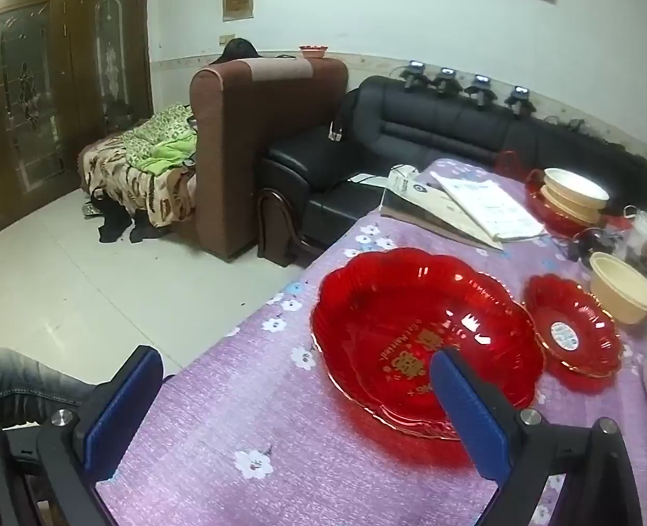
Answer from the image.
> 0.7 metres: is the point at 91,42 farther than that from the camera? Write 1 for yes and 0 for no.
1
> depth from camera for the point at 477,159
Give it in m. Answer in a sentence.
The photo places the point at 477,159 at a depth of 1.32 metres.
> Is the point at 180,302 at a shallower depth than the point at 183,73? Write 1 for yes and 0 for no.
1
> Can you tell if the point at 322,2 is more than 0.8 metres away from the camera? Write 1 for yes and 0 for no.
1
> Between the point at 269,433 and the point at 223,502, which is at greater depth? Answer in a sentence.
Checking the point at 269,433 against the point at 223,502, the farther from the camera turns out to be the point at 269,433.
